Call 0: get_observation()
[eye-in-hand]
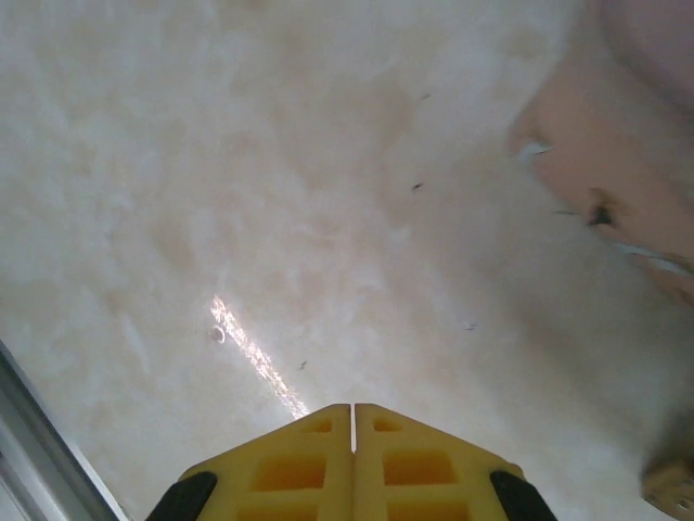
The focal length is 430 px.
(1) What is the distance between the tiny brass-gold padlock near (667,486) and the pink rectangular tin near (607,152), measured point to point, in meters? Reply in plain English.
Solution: It's about 0.120 metres.
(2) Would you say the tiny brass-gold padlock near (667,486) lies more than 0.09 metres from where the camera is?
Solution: yes
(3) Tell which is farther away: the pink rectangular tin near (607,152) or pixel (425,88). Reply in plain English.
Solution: Pixel (425,88) is further.
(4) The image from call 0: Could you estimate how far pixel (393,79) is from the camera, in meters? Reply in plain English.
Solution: 0.172 metres.
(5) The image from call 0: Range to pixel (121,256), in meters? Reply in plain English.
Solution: Roughly 0.191 metres from the viewpoint.
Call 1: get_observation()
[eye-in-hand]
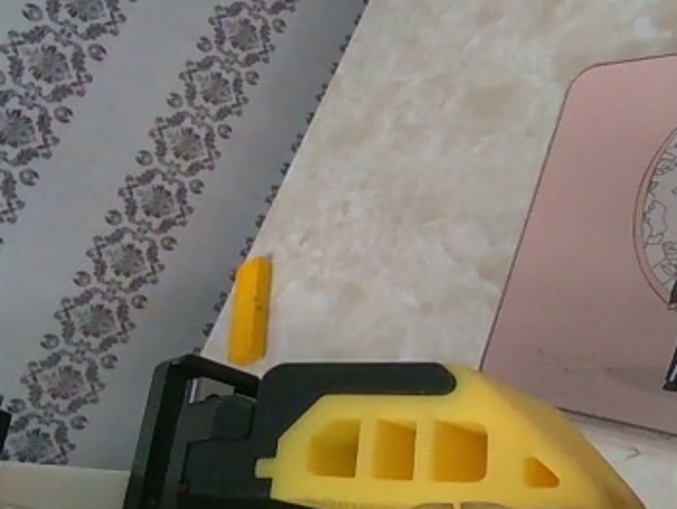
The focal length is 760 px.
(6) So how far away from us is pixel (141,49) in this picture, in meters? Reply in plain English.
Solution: Somewhere near 0.697 metres.
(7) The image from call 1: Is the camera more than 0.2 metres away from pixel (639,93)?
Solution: yes
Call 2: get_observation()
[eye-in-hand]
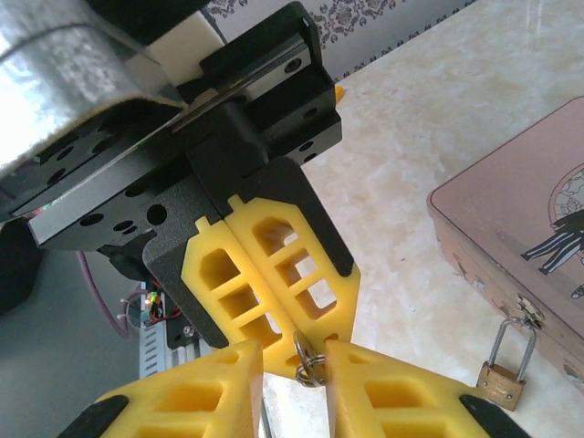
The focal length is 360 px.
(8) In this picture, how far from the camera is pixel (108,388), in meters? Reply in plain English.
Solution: Pixel (108,388) sits about 0.454 metres away.
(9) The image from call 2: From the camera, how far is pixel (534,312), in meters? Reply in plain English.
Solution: 0.247 metres.
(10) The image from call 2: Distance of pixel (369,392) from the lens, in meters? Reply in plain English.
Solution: Roughly 0.070 metres.
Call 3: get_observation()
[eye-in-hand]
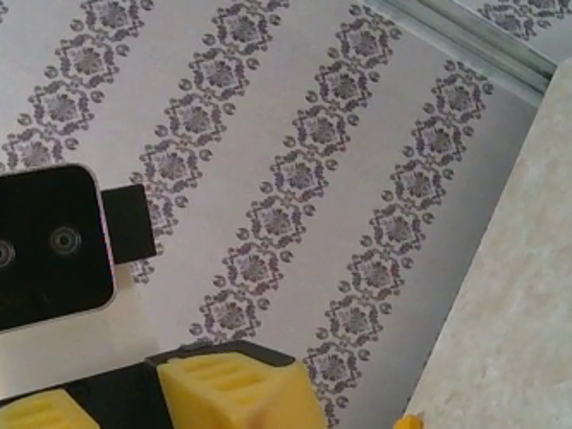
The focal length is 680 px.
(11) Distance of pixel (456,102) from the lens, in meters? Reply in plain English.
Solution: It's roughly 0.854 metres from the lens.
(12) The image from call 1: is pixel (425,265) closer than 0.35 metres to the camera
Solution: no
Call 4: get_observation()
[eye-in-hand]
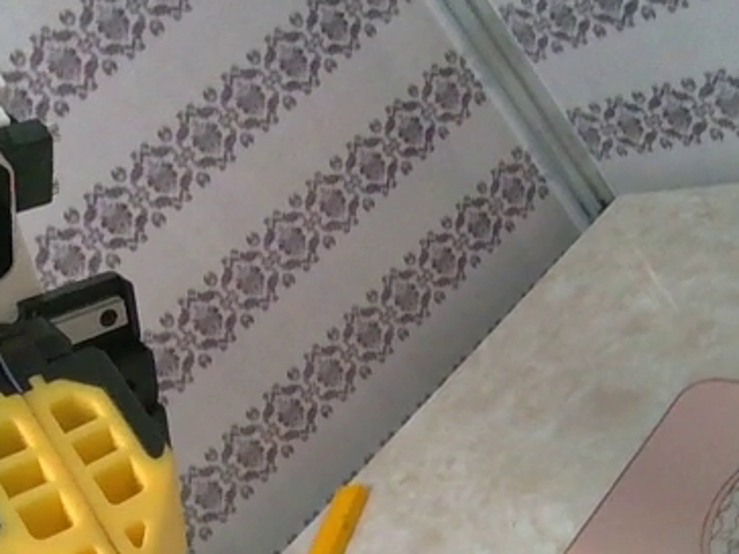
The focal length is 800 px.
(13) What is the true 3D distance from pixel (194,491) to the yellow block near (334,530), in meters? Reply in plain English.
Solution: Straight line: 0.167 metres.
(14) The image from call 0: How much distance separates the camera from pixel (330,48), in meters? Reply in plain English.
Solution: Roughly 0.176 metres.
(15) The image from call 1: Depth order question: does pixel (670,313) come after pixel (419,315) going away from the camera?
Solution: no
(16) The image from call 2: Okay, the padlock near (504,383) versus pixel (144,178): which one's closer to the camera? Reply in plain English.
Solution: Pixel (144,178).
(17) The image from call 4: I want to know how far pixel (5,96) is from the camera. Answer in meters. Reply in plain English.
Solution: That's 0.198 metres.
